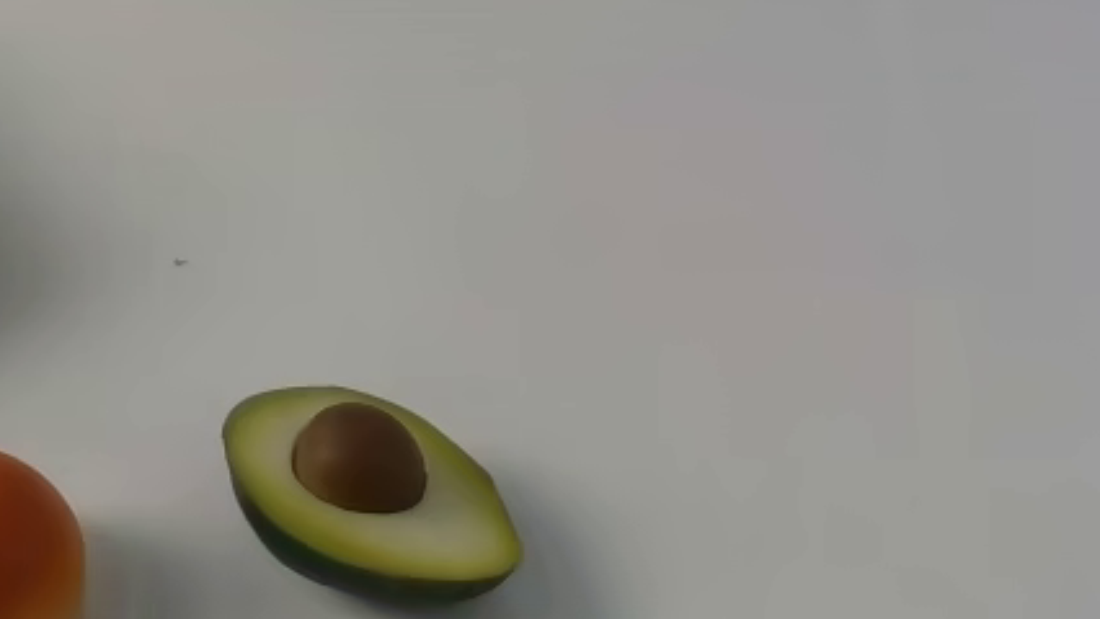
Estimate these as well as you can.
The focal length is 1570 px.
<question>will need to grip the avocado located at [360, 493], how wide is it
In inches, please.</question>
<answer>About 2.1 in.</answer>
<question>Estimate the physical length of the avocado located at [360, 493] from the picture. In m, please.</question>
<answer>0.086 m or so.</answer>
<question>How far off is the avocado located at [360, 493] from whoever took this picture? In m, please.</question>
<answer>Depth: 0.424 m.</answer>
